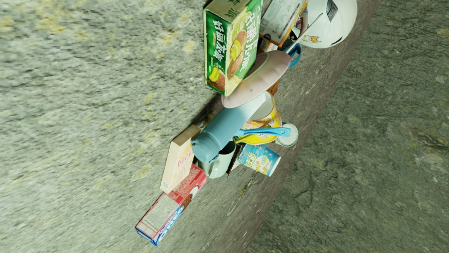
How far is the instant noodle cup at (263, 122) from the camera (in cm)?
127.0
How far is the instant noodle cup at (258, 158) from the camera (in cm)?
141.4
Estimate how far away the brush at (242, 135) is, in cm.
115.4
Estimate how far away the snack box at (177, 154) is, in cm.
105.7
